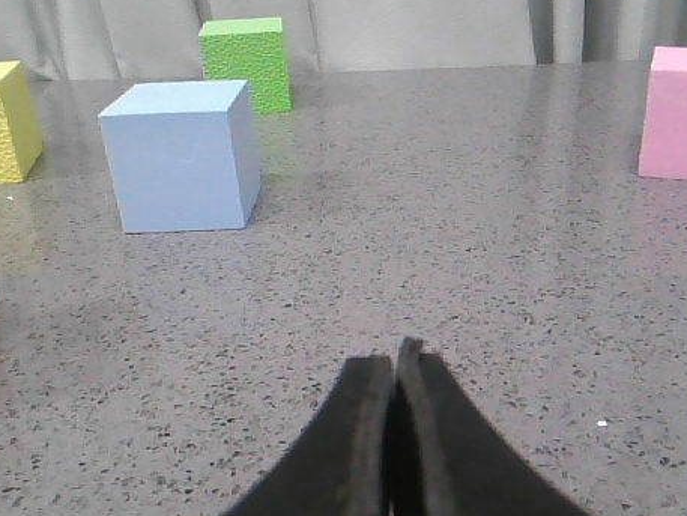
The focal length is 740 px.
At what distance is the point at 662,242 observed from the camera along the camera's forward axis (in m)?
0.329

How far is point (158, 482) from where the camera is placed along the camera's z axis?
0.723 ft

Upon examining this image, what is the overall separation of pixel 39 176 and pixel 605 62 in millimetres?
473

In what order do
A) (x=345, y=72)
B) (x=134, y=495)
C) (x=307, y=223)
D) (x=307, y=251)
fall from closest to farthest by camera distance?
(x=134, y=495) → (x=307, y=251) → (x=307, y=223) → (x=345, y=72)

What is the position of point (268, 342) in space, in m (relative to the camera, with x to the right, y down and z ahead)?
(-0.028, 0.031, 0.280)

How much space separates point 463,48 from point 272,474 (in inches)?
24.80

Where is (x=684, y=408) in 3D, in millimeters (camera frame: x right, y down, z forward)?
(107, 47, 228)

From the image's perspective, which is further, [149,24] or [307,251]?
[149,24]

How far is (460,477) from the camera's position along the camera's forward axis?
0.079 m

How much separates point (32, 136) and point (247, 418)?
324mm

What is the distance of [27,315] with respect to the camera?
0.314 metres

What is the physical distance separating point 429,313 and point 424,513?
8.30 inches

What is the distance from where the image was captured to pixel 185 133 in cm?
35.2

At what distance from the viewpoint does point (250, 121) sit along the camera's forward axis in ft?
1.307

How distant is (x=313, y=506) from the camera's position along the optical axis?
0.074 m

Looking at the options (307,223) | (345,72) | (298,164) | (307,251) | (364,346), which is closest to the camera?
(364,346)

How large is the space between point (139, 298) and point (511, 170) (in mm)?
222

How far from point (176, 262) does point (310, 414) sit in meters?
0.134

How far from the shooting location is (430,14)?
2.141 feet

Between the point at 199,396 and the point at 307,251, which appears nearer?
the point at 199,396

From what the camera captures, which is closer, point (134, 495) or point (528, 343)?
point (134, 495)

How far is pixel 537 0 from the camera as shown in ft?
2.134

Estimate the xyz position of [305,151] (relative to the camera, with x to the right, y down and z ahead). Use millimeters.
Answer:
(-24, -69, 478)
